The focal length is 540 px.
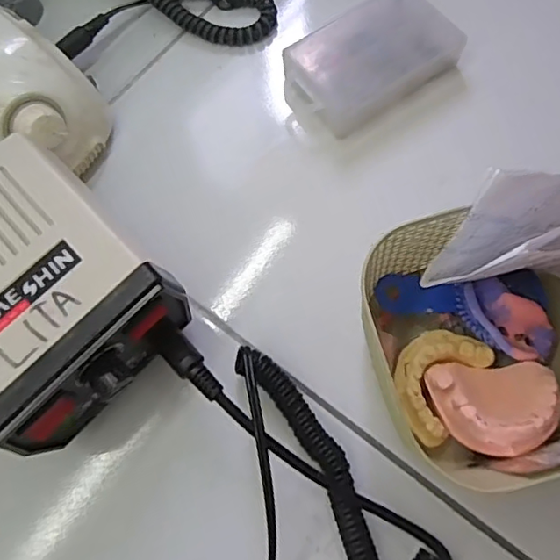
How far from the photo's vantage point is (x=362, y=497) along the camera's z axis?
311mm

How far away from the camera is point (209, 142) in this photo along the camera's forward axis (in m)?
0.908

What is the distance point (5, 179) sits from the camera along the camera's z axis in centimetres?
28.1

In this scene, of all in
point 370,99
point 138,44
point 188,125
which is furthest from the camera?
point 188,125

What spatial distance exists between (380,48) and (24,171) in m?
0.246

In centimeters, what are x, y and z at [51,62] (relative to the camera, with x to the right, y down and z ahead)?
(-14.5, -13.9, 32.6)

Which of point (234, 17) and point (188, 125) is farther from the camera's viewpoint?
point (188, 125)

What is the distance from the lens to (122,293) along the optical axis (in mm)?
263

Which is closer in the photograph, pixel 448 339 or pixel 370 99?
pixel 448 339

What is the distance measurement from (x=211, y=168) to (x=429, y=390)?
2.295ft

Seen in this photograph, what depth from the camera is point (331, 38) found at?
36.4 centimetres

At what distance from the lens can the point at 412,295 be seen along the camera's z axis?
1.066 feet

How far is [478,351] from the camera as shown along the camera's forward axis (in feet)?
1.038

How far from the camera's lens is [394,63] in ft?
1.188

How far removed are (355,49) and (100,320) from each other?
9.73 inches

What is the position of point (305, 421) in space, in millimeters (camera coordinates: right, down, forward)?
(14, 72, 322)

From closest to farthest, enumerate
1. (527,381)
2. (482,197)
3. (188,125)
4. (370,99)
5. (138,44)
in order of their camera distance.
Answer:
(482,197)
(527,381)
(370,99)
(138,44)
(188,125)

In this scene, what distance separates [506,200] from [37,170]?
0.776ft

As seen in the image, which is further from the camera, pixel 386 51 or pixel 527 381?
pixel 386 51

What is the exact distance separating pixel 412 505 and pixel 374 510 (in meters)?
0.020

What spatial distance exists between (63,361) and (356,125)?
23.3 cm

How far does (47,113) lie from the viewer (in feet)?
1.036

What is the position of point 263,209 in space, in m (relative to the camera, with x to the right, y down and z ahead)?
(-0.029, -0.134, 0.978)
